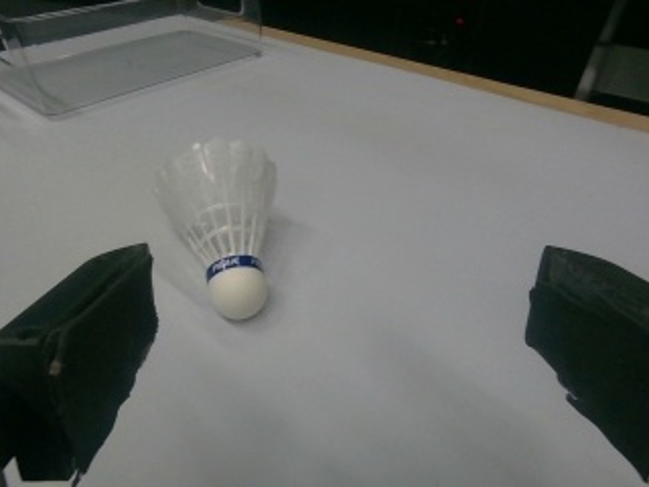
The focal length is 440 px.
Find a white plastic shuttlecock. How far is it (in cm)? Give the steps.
Pixel: (215, 179)
Edge pixels: (196, 144), (263, 272)
Apparent span = sqrt((263 - 196)^2 + (272 - 144)^2) = 144 px
Actual span ≈ 7.1 cm
Distance = focal length * actual span / apparent span = 440 * 7.1 / 144 = 21.7 cm
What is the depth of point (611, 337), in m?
0.069
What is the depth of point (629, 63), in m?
1.208
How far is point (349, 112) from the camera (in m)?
0.380
